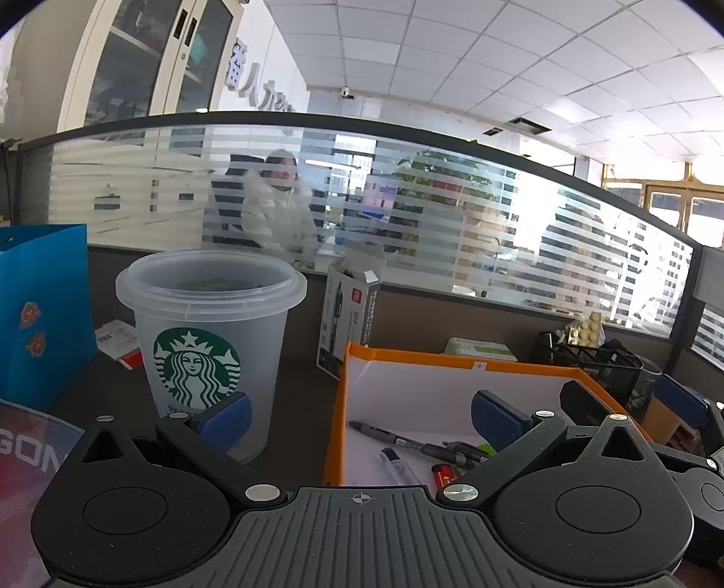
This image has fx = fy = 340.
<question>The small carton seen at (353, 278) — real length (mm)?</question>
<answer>~184 mm</answer>
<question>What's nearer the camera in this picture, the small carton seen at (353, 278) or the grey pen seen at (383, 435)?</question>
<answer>the grey pen</answer>
